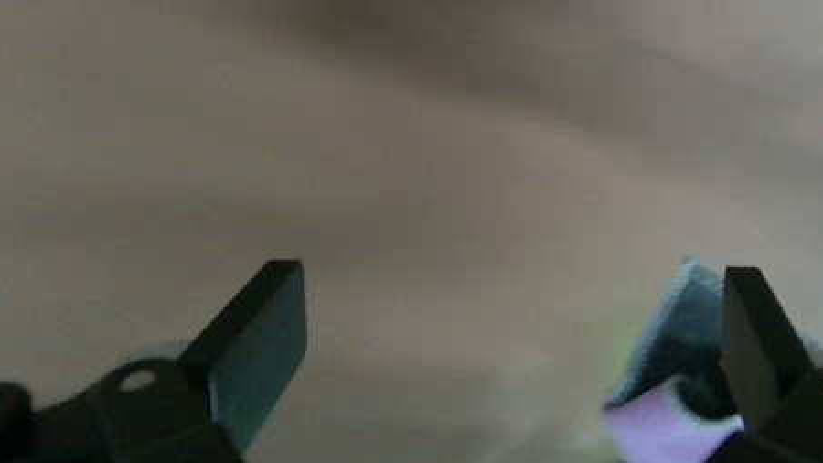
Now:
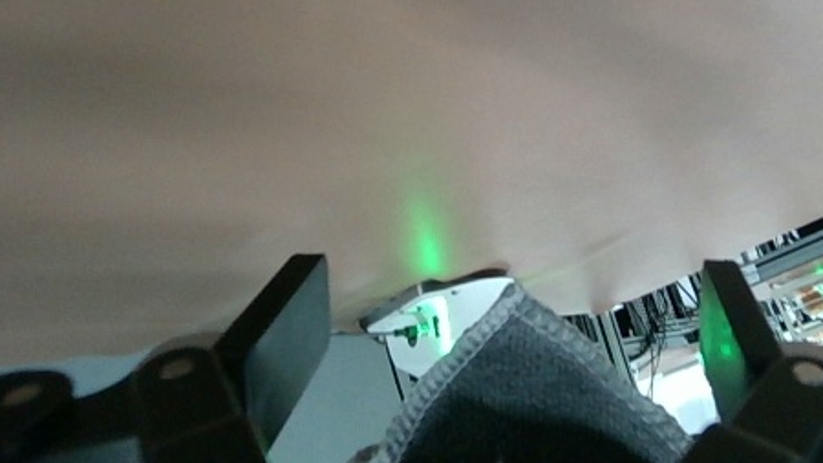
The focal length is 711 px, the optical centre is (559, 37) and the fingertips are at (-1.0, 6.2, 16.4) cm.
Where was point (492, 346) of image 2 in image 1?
[682, 301]
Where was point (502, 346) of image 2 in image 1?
[687, 300]
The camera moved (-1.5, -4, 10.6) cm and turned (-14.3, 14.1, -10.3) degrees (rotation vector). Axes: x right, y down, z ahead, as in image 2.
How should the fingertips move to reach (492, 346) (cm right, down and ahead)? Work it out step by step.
Same point in image 1: (682, 301)
Lens distortion: small
Corrected for the turn = (682, 301) rotated by (14.3, -14.1, 10.3) degrees = (473, 113)
Shift in y = 113 - 346 = -233 px
Pixels from centre = 113 - 37 = 76 px
Depth = (focal length × move down - pixels from centre × move ahead) / shift = (711 × (-4) - 76 × 10.6) / (-233) = (-2844 - 805.6) / (-233) = -3649.6 / (-233) = 15.7 cm
Right of the camera = (x - centre x) × depth / focal length = (492 - 559) × 15.7 / 711 = -1.5 cm
Down from the camera = (y - centre y) × depth / focal length = (346 - 37) × 15.7 / 711 = 6.8 cm
From the fingertips = (right, down, depth) - fingertips = (-1.5, 6.8, 15.7) - (-1.0, 6.2, 16.4) = (-0.5, 0.6, -0.7) cm
Between the fingers? yes
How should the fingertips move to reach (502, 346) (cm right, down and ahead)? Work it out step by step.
Same point in image 1: (687, 300)
Lens distortion: small
Corrected for the turn = (687, 300) rotated by (14.3, -14.1, 10.3) degrees = (478, 113)
Shift in y = 113 - 346 = -233 px
Pixels from centre = 113 - 37 = 76 px
Depth = (focal length × move down - pixels from centre × move ahead) / shift = (711 × (-4) - 76 × 10.6) / (-233) = (-2844 - 805.6) / (-233) = -3649.6 / (-233) = 15.7 cm
Right of the camera = (x - centre x) × depth / focal length = (502 - 559) × 15.7 / 711 = -1.3 cm
Down from the camera = (y - centre y) × depth / focal length = (346 - 37) × 15.7 / 711 = 6.8 cm
From the fingertips = (right, down, depth) - fingertips = (-1.3, 6.8, 15.7) - (-1.0, 6.2, 16.4) = (-0.3, 0.6, -0.7) cm
Between the fingers? yes
